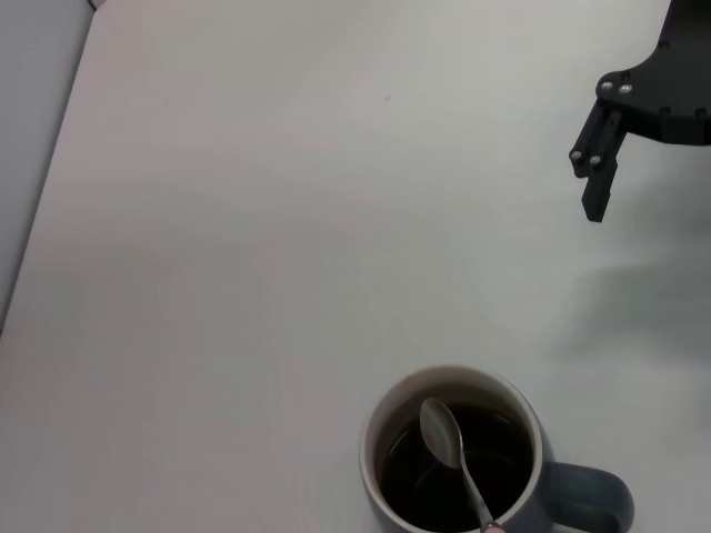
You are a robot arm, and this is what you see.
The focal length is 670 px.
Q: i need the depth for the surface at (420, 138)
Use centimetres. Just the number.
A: 51.3
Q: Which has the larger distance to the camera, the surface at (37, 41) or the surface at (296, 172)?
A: surface at (37, 41)
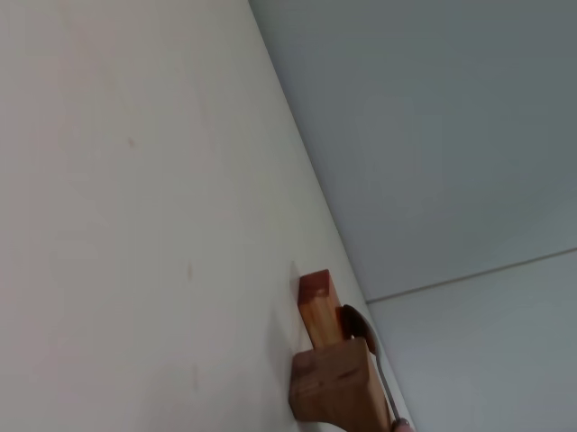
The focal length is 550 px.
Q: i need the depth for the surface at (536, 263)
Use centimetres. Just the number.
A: 62.3
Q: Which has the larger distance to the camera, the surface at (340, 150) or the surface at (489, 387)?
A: surface at (489, 387)
